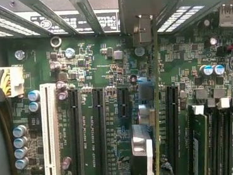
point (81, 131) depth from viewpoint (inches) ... 8.4
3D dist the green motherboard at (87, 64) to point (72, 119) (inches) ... 1.9
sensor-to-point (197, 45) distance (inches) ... 8.1
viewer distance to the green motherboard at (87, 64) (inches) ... 8.3
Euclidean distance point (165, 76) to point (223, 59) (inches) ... 2.1
